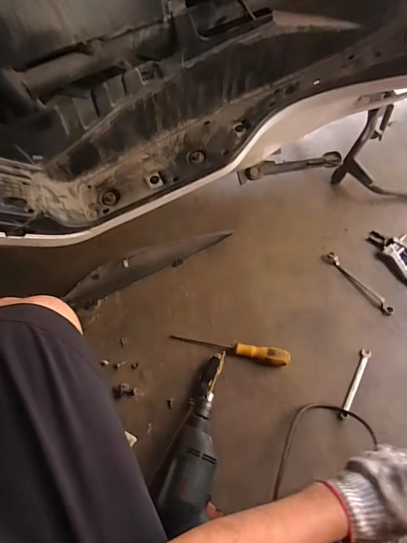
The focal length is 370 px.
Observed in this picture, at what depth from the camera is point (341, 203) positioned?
1.009 metres

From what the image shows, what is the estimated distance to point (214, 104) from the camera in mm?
658

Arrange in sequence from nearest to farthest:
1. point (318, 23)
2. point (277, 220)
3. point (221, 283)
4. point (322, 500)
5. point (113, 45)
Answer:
point (322, 500), point (113, 45), point (318, 23), point (221, 283), point (277, 220)

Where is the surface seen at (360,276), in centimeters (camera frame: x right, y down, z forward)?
(37.6, 1.2, 89.2)

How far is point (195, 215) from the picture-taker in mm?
974

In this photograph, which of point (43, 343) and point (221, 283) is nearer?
point (43, 343)

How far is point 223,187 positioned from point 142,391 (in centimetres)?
58.0

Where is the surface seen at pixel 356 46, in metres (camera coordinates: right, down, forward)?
(0.261, -0.383, 0.633)

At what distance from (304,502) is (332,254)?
0.629 m

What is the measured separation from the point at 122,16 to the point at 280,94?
0.966ft

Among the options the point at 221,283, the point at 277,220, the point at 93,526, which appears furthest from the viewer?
the point at 277,220

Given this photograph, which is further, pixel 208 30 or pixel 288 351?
pixel 288 351

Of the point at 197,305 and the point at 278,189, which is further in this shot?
the point at 278,189

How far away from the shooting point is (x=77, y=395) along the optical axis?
1.151 feet

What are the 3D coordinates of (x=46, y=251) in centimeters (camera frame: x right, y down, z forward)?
(-36.3, -4.6, 86.2)

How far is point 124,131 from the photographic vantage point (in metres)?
0.606

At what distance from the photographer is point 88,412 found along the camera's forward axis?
0.353m

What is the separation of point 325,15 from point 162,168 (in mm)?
353

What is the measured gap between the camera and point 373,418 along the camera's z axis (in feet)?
2.412

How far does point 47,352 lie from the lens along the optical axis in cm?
34.6

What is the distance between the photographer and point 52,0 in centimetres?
44.3

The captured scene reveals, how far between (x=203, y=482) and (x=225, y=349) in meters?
0.250

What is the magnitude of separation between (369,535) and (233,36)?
2.228 ft
